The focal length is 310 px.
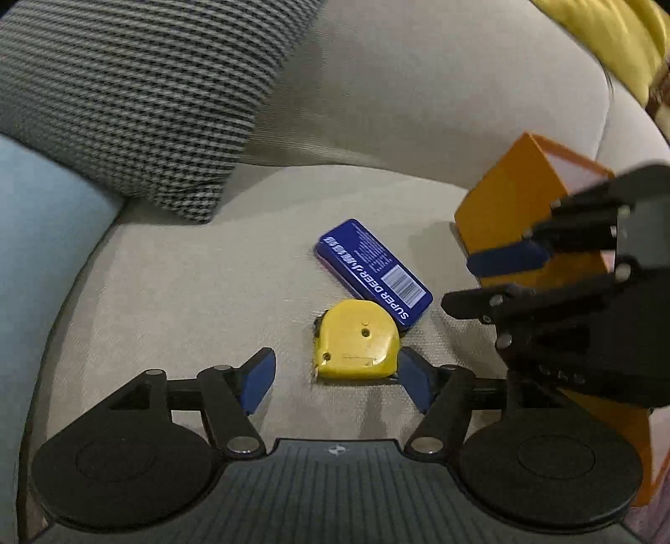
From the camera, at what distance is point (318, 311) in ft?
0.727

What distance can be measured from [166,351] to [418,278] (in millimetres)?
205

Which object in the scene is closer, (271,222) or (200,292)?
(200,292)

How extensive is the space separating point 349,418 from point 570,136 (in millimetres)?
495

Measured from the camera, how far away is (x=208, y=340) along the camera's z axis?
18.7cm

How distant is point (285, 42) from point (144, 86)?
0.108 metres

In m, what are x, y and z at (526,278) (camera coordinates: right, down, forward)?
(0.139, 0.000, 0.201)

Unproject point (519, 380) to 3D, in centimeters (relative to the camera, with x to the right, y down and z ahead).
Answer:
(5.8, 3.3, 8.4)

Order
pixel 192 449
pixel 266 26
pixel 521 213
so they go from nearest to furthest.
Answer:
1. pixel 192 449
2. pixel 266 26
3. pixel 521 213

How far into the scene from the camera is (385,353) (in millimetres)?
186

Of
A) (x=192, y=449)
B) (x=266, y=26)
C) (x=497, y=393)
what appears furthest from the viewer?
(x=266, y=26)

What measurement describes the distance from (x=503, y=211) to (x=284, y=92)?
229 mm

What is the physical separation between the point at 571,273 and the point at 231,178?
28.9 cm

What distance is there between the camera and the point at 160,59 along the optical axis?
0.145 metres

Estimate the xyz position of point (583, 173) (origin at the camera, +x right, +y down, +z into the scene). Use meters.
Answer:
(0.296, -0.128, 0.275)

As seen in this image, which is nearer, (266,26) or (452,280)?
(266,26)

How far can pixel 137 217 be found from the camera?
0.218 meters

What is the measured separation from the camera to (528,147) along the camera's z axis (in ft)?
0.627

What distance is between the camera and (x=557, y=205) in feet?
0.482

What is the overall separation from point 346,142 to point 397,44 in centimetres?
12.4

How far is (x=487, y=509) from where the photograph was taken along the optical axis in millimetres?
40

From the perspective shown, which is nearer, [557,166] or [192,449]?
[192,449]

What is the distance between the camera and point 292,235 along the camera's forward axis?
25.1cm
